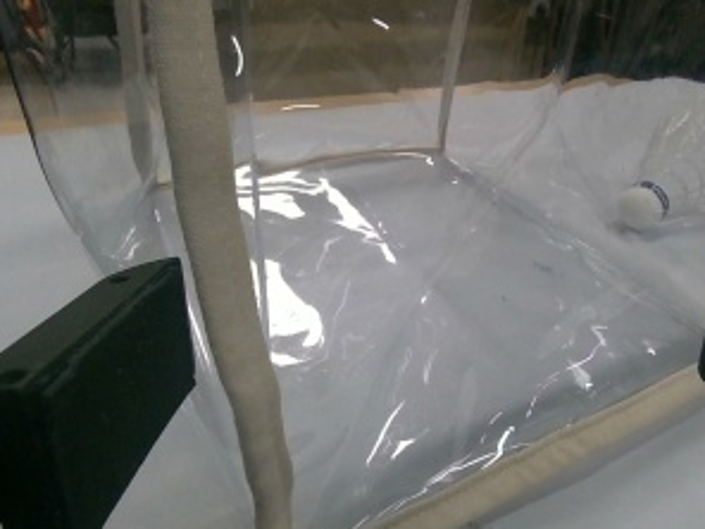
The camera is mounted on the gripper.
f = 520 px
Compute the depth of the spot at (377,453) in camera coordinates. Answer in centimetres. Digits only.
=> 16.5
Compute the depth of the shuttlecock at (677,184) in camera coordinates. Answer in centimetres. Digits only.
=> 34.2
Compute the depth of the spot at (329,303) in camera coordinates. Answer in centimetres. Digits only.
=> 22.7
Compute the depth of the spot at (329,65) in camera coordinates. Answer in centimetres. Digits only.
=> 37.4
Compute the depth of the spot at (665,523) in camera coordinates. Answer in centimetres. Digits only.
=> 14.5
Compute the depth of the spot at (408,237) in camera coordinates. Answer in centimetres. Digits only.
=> 27.8
